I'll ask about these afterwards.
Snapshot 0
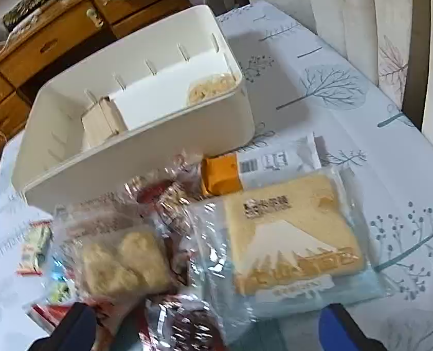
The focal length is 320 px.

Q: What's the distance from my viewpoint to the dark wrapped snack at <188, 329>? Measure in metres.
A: 0.247
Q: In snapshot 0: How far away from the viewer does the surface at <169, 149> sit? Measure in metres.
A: 0.317
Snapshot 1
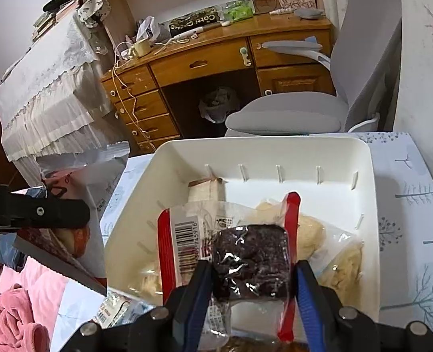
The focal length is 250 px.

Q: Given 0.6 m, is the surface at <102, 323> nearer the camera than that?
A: Yes
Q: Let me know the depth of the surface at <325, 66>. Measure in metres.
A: 0.799
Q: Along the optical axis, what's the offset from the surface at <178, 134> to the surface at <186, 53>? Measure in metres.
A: -0.362
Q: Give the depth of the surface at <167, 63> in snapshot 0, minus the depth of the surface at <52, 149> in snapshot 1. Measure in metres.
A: -0.990
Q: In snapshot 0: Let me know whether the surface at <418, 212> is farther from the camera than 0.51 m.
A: No
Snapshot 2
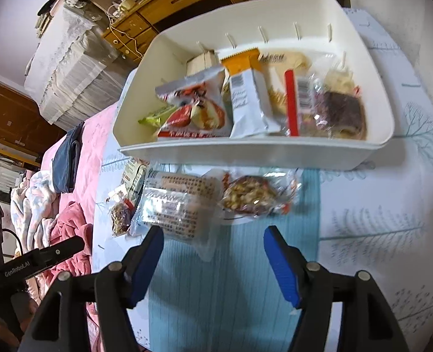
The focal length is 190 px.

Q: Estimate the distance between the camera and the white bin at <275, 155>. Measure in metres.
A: 0.155
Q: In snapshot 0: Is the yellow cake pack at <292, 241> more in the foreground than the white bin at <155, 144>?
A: Yes
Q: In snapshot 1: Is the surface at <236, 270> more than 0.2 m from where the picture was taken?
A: No
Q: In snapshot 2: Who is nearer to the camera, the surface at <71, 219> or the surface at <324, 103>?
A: surface at <324, 103>
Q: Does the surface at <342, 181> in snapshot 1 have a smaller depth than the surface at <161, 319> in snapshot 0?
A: No
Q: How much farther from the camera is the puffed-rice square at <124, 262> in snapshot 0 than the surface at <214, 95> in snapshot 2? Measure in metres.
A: 0.055
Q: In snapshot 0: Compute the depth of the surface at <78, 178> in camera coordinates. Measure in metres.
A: 0.325
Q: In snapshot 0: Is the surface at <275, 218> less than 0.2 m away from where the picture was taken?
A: No
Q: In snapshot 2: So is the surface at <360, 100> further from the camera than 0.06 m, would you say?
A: Yes
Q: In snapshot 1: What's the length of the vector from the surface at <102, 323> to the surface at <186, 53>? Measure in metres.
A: 1.029
